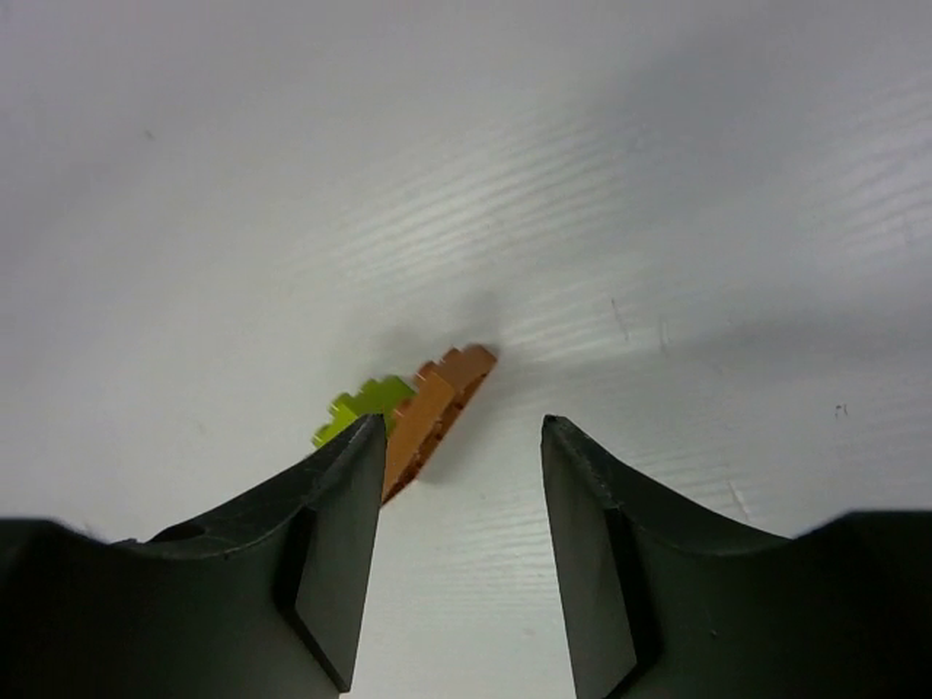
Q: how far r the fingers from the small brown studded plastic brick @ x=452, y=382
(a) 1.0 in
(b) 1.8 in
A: a
